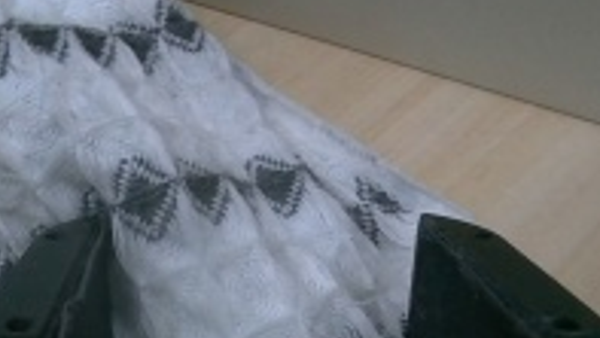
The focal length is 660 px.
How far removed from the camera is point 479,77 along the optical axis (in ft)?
0.498

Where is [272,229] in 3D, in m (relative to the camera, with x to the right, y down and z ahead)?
(-0.004, 0.009, 0.099)

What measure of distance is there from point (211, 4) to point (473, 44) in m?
0.058

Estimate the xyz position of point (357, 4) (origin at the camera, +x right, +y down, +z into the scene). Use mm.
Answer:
(11, -34, 145)

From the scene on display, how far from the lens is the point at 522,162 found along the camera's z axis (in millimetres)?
147

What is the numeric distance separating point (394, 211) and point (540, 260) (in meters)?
0.040

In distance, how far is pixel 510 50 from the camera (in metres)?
0.145

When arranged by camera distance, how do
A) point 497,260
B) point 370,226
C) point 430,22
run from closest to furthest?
point 497,260, point 370,226, point 430,22

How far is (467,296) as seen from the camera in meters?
0.085

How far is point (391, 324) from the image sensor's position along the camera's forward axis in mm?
99

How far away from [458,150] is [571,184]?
24 mm

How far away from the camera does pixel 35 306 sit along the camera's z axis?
0.071 meters

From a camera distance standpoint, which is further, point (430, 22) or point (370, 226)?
point (430, 22)

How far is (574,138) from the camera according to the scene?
5.98 inches

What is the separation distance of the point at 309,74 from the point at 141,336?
7.8 cm

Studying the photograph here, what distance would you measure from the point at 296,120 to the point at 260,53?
0.033 m

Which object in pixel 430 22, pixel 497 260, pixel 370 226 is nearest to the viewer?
pixel 497 260

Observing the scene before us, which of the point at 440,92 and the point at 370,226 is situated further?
the point at 440,92

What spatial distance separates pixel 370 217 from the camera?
0.368ft

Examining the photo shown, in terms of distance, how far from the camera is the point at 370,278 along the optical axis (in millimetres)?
102

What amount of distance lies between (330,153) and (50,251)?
54mm

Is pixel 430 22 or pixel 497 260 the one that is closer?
pixel 497 260

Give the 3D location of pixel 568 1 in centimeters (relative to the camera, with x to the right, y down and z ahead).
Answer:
(4.8, -3.0, 13.4)
